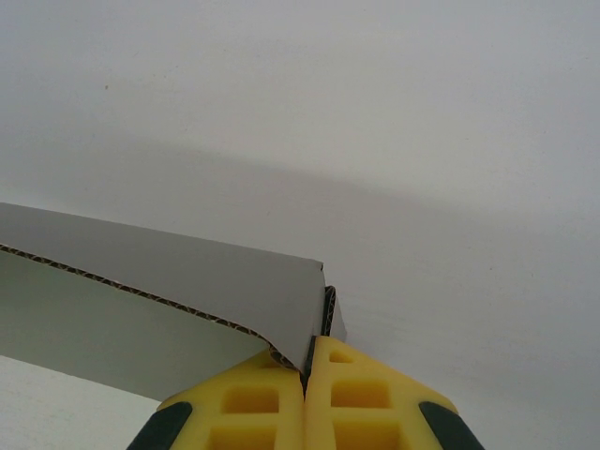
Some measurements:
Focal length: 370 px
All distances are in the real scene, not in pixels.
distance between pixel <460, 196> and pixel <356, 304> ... 9.0 centimeters.
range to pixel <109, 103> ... 27.7 centimeters.
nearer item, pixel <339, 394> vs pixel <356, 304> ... Pixel <339, 394>.
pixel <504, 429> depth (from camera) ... 17.3 centimeters.
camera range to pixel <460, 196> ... 21.7 centimeters.
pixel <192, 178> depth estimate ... 24.4 centimeters.
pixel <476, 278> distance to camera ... 19.9 centimeters.
